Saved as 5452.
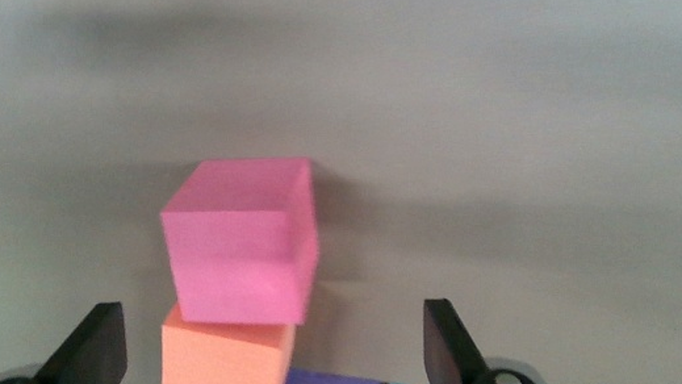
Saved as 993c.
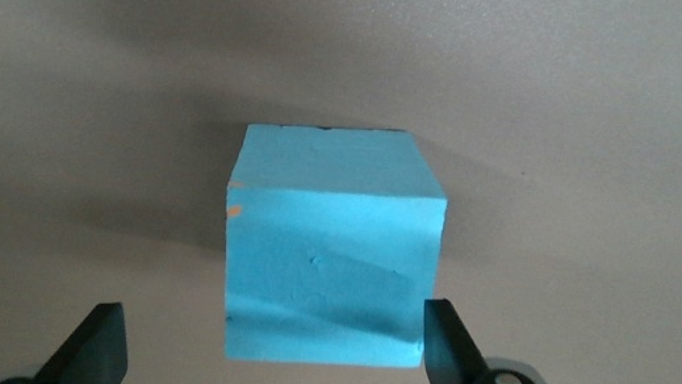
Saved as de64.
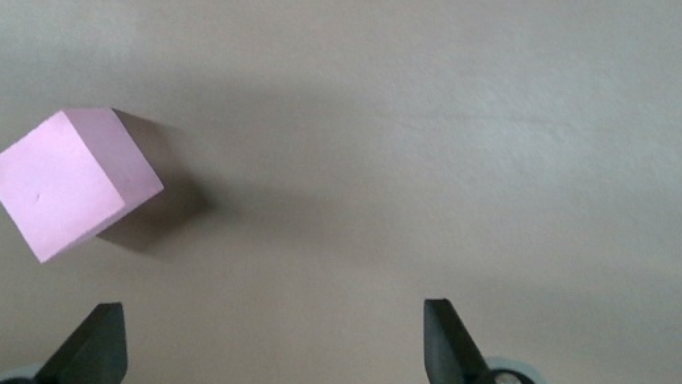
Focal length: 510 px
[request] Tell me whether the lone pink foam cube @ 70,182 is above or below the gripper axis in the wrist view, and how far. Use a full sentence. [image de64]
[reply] According to the wrist camera, the lone pink foam cube @ 70,182 sits relative to the claw's center line at 0.015 meters up.
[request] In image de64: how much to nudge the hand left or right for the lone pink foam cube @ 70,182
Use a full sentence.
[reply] The left-right offset of the lone pink foam cube @ 70,182 with respect to the end effector is 0.116 meters to the left.
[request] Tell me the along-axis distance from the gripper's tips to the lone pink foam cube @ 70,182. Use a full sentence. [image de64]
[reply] The lone pink foam cube @ 70,182 lies ahead of the gripper tips, along the gripper axis, by 0.110 meters.
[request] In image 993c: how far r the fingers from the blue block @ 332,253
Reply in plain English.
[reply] Straight-line range from the fingertips to the blue block @ 332,253: 0.033 meters.
